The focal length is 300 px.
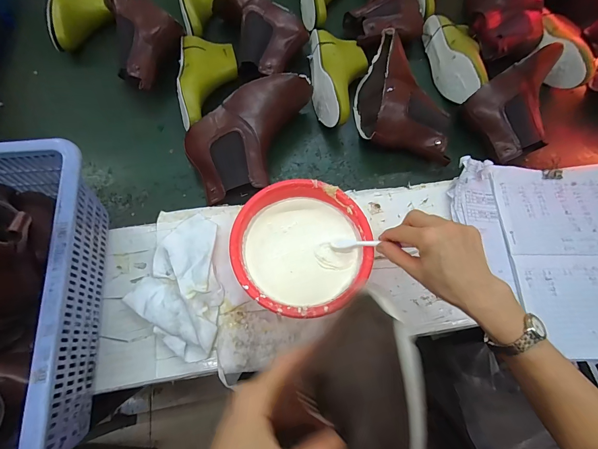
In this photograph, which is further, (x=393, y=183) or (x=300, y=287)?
(x=393, y=183)

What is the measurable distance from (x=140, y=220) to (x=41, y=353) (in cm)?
28.3

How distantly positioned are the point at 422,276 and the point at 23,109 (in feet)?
2.745

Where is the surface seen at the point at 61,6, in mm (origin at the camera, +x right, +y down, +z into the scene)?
(-500, -459, 640)

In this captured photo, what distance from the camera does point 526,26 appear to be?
0.672 m

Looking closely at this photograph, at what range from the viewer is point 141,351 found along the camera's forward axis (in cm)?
42.7

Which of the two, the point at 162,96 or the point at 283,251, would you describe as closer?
the point at 283,251

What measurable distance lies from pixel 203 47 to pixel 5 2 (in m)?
0.646

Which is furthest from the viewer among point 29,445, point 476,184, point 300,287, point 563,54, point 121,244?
point 563,54

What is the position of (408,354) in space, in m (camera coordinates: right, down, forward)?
(0.100, 0.119, 0.279)

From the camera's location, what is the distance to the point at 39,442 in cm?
26.4

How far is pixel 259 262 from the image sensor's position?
1.423 ft

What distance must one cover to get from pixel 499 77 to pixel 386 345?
21.72 inches

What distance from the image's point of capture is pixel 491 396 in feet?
2.359

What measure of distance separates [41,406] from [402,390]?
0.323m

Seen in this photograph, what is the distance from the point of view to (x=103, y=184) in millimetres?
563

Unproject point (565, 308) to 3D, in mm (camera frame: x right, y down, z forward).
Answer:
(412, 129, 470)

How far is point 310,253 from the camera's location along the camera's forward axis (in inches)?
17.28

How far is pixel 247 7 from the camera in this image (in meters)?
0.611

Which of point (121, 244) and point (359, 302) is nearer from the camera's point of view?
point (359, 302)

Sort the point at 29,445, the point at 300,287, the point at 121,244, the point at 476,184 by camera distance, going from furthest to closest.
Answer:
the point at 476,184 > the point at 121,244 > the point at 300,287 > the point at 29,445

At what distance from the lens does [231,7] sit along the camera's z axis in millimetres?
683

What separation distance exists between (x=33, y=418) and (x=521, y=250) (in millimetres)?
646
